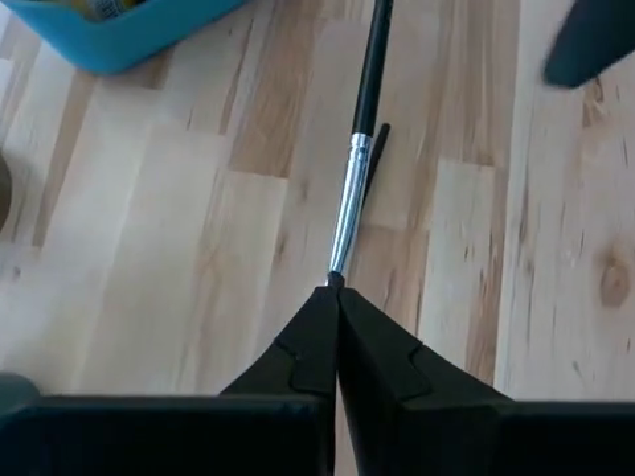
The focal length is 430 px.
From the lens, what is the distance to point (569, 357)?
0.244 m

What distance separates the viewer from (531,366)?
0.242 metres

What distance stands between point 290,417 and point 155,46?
28.0cm

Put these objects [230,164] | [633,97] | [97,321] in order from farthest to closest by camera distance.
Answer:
[633,97] → [230,164] → [97,321]

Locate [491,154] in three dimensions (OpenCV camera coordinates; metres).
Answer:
(0.108, -0.052, 0.271)

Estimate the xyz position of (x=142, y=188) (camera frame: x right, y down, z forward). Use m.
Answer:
(-0.106, -0.030, 0.253)

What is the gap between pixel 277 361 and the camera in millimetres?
68

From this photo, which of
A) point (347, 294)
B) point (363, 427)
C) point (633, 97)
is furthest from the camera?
point (633, 97)

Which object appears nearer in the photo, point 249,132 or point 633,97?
point 249,132

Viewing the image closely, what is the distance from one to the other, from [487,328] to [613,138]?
149mm

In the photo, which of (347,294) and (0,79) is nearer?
(347,294)

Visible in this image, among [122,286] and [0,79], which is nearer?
[122,286]

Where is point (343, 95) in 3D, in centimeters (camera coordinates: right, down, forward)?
(1.6, -9.1, 27.5)

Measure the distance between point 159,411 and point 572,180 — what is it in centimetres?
29.4

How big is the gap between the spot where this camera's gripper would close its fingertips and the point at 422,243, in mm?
157

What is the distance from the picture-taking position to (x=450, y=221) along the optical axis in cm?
25.9

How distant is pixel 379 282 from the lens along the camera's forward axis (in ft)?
0.815

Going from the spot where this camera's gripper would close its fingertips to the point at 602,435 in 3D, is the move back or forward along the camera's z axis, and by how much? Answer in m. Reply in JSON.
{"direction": "back", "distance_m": 0.073}

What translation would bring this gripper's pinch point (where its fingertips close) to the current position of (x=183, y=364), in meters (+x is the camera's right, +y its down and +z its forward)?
(-0.079, 0.050, 0.121)

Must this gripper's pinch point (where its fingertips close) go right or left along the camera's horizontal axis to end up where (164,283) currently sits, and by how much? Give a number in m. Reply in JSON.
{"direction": "left", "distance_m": 0.092}

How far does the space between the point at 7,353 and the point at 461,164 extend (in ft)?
0.936

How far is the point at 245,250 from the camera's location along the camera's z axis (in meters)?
0.248

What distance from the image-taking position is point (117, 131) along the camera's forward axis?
0.261m

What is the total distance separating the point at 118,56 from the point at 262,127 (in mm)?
94

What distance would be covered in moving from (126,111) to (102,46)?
4.1cm

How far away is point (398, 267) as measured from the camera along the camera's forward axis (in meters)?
0.251

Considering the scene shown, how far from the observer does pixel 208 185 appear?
0.256 meters
